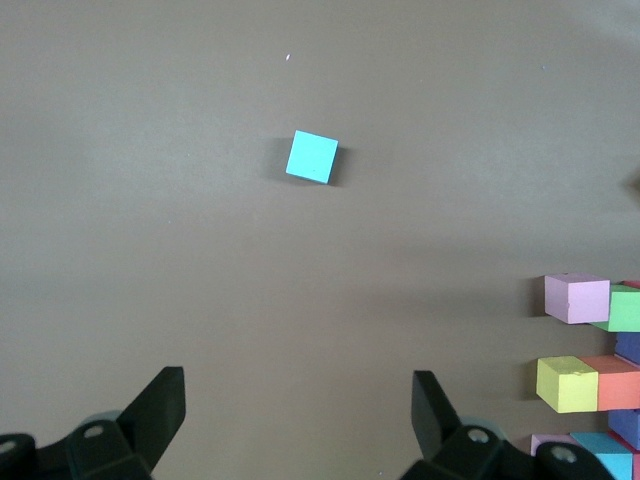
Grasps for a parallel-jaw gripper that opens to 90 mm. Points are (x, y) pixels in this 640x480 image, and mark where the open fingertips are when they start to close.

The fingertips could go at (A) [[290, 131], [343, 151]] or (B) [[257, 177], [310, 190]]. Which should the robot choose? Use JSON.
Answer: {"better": "A", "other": "slips"}

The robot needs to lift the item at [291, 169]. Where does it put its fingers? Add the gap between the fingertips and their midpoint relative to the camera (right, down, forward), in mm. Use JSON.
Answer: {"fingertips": [[285, 152], [339, 166]], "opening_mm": 79, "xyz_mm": [-15, -122, 558]}

